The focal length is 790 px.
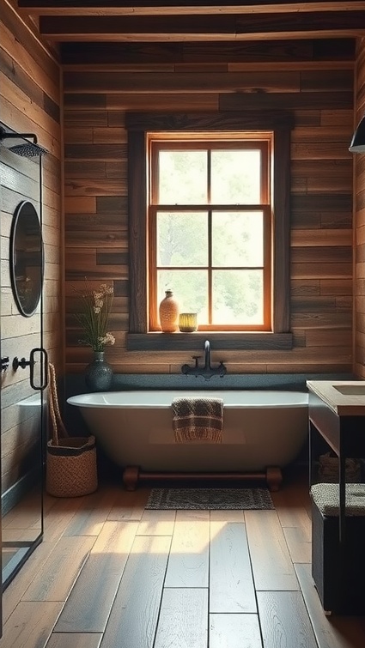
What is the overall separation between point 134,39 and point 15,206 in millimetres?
1593

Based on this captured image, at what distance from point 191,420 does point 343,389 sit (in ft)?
3.95

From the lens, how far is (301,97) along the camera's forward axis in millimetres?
5661

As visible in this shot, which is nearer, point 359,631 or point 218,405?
point 359,631

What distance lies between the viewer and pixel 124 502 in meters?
4.77

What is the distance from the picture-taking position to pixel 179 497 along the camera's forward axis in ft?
16.0

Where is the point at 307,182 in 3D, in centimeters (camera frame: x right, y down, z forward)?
(88, -100, 567)

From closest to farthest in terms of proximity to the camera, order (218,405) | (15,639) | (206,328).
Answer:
(15,639), (218,405), (206,328)

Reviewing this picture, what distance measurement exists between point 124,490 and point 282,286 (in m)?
1.82

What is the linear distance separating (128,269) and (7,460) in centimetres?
189

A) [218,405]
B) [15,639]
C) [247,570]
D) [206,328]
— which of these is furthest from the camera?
[206,328]

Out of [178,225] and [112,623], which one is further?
[178,225]

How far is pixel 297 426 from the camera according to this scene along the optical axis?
4930mm

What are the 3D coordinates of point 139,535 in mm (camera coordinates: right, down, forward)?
(-224, 1098, 4086)

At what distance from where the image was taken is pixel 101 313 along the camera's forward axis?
225 inches

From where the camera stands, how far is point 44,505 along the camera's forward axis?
4714 mm

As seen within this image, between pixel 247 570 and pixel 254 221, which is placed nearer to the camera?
pixel 247 570

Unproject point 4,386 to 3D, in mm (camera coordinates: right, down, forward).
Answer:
(-943, 333, 4225)

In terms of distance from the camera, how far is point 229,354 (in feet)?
18.6

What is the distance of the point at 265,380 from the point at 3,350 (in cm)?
213

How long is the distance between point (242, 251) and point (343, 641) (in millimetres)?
3493

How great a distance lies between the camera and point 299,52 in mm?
5478

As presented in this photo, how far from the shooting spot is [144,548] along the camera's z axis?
3.86 m
